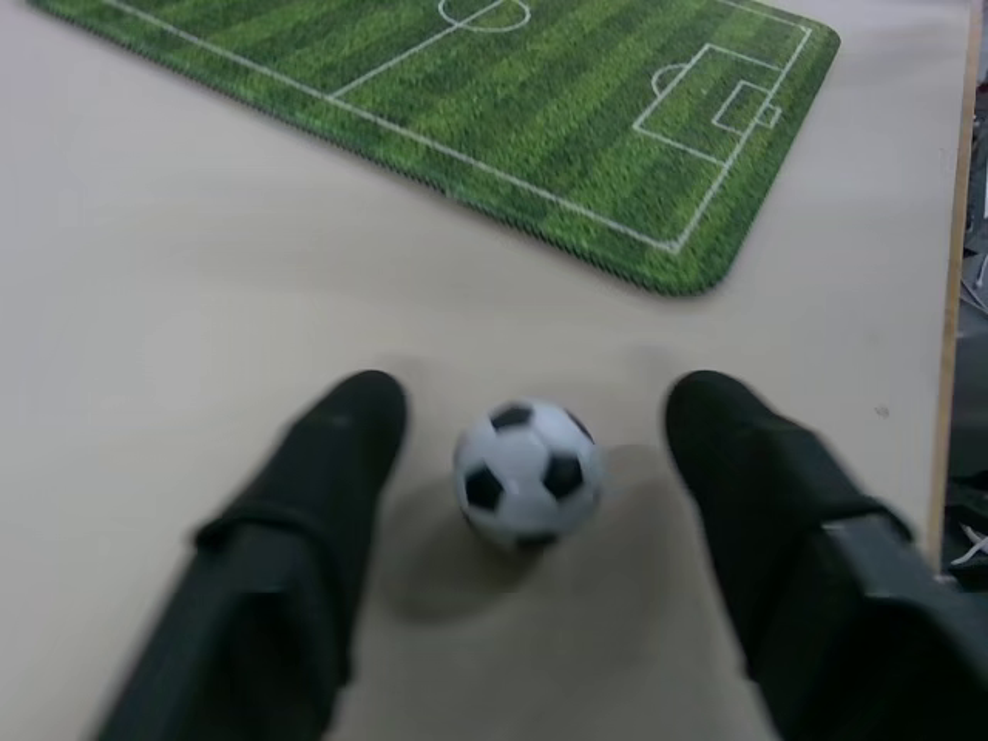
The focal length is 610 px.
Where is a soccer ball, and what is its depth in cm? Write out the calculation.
Location: (527, 473)
Edges: (456, 484), (600, 461)
Apparent size = sqrt((600 - 456)**2 + (484 - 461)**2) = 146 px
Physical size ~ 2.4 cm
Depth = focal length * physical size / apparent size = 610 * 2.4 / 146 = 10.0 cm
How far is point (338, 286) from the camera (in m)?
0.130
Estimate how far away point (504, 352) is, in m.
0.120
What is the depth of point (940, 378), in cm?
12.9
